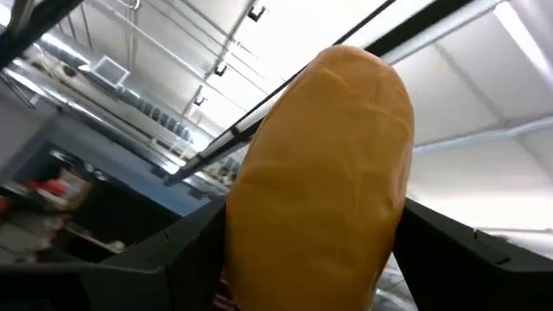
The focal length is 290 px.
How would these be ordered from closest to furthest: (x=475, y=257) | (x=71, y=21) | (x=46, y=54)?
(x=475, y=257) < (x=71, y=21) < (x=46, y=54)

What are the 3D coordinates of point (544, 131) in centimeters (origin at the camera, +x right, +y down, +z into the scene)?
(187.3, -16.6, 195.9)

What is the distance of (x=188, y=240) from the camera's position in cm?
6.8

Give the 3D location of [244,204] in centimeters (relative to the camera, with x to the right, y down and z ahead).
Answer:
(-0.9, 1.4, 8.2)

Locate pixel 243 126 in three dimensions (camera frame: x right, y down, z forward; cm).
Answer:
(-23.5, -21.0, 206.6)

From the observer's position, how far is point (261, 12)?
2120 millimetres

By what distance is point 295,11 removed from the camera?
2.035 m

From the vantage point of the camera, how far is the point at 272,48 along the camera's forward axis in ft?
8.002

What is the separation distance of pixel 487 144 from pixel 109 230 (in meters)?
4.427

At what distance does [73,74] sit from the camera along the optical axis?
3.944 meters

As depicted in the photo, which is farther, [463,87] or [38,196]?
[38,196]

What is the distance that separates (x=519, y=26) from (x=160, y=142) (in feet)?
14.904

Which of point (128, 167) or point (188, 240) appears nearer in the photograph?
point (188, 240)

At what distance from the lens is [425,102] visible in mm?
2222

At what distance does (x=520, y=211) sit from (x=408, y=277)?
3.641 metres

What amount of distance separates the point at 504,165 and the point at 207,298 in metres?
3.018

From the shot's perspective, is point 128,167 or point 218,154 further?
point 128,167

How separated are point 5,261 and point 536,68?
357.0 cm

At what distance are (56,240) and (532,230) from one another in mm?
5249

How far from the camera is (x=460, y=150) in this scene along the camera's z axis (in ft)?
8.115

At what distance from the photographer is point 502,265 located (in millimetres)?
56

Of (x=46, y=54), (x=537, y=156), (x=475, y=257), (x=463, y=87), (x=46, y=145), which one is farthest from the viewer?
(x=46, y=145)

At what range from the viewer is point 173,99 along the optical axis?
3870mm
